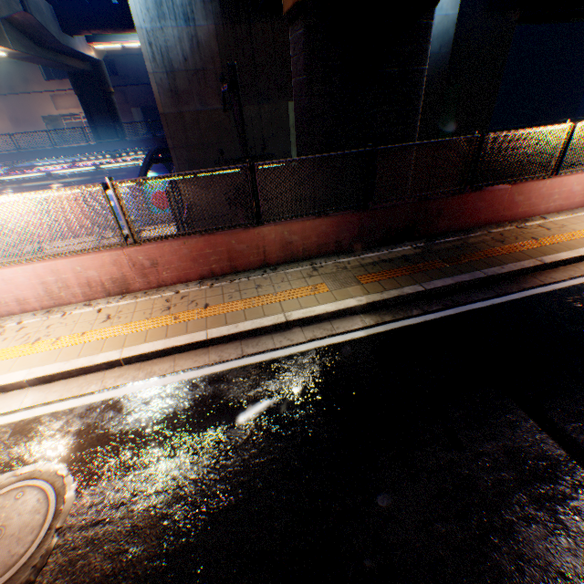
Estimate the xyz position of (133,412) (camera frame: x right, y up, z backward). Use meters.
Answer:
(-2.20, -1.68, -4.06)

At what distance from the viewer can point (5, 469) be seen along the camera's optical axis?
354cm

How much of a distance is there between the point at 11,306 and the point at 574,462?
9071 millimetres

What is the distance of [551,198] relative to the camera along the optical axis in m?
7.79

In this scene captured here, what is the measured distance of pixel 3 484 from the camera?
3395mm

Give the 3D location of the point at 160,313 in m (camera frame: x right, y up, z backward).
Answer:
(-2.53, -0.41, -5.61)

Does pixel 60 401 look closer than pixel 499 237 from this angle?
Yes

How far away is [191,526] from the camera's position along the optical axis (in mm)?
2918

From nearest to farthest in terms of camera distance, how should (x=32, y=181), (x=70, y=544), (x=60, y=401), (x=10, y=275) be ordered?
(x=70, y=544), (x=60, y=401), (x=10, y=275), (x=32, y=181)

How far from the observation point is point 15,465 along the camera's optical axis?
356cm

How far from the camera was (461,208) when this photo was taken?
7.22 m

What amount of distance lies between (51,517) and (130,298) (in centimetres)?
385

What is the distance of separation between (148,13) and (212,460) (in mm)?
16511

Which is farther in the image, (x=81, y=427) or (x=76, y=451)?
(x=81, y=427)

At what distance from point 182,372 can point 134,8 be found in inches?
599

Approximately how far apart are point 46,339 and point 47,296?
110 centimetres

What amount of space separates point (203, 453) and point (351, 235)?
5.27 m

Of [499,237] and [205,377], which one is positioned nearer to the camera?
[205,377]

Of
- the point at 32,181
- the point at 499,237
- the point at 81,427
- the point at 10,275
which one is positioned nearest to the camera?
the point at 81,427

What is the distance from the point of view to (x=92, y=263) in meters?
5.70

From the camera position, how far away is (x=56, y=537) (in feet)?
9.59

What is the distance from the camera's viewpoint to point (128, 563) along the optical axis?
2.72 metres

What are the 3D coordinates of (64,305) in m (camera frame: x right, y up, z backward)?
(-4.67, -0.27, -5.99)
